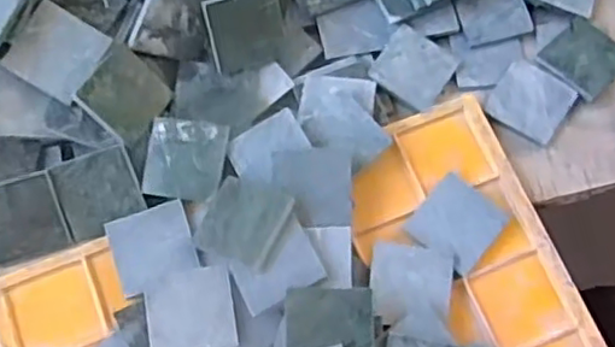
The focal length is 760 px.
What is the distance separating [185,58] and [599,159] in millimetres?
283

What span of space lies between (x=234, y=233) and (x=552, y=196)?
8.12 inches

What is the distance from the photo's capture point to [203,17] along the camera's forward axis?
499mm

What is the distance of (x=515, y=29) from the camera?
0.532 meters

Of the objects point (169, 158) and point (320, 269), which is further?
point (169, 158)

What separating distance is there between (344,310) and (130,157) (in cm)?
17.3

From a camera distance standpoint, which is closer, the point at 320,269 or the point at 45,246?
the point at 320,269

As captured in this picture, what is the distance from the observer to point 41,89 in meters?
0.477

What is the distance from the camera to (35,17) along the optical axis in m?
0.476

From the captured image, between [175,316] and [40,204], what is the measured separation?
119mm

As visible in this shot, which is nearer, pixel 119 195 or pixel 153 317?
pixel 153 317

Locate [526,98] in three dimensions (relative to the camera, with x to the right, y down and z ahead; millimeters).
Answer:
(147, -51, 505)

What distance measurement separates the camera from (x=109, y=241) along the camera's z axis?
47.3 centimetres

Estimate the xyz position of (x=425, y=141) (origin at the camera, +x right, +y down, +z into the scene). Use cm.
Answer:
(7.7, -2.1, 49.2)

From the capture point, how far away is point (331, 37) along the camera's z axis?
1.744 ft

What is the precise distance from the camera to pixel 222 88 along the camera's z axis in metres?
0.506

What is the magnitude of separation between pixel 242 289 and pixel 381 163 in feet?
0.400

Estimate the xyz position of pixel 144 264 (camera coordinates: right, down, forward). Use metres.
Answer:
(-0.099, 0.055, 0.462)

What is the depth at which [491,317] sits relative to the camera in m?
0.453

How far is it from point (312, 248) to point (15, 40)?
223 mm

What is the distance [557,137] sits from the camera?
0.499 meters
